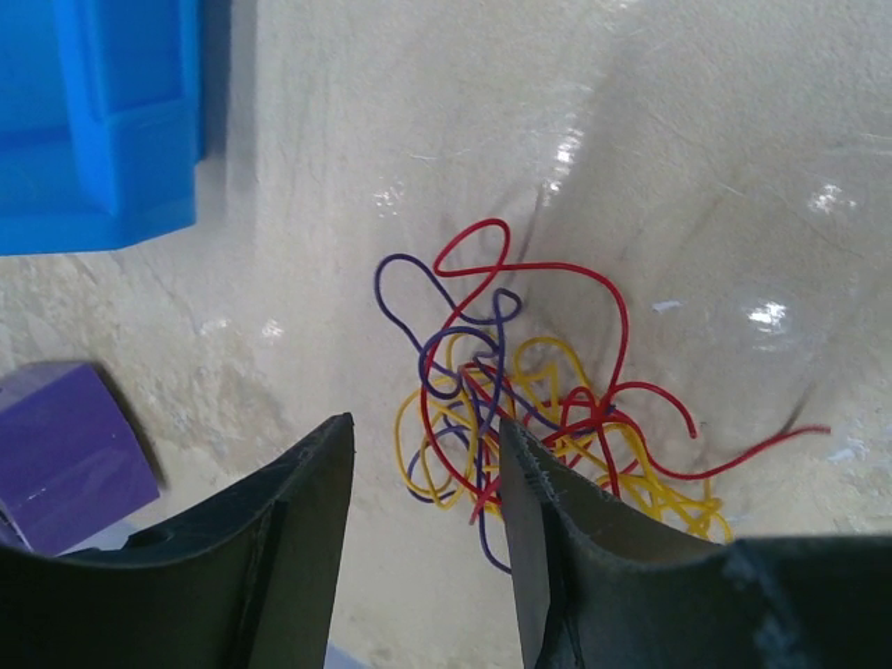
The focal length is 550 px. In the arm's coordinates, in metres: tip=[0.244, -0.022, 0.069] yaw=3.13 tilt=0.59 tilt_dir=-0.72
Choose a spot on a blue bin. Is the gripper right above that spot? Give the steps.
Blue bin: at (101, 75)
Spot straight below the gripper: (501, 344)
Offset right in the image: about -0.098 m
Offset up in the image: about 0.085 m
Image right, in the arm's axes = (cos(yaw), sin(yaw)) = (cos(3.13), sin(3.13)) = (-1.000, 0.012)
Image up, in the arm's axes = (-sin(yaw), cos(yaw)) = (-0.012, -1.000)
Move = offset right * image right + offset up * image up = -0.098 * (-1.000, 0.012) + 0.085 * (-0.012, -1.000) = (0.097, -0.086) m
New position = tip + move = (0.244, -0.022) + (0.097, -0.086) = (0.341, -0.108) m
Distance to move = sqrt(0.097^2 + (-0.086)^2) = 0.130 m
Lined up (within 0.02 m)? 0.130 >= 0.02, so no
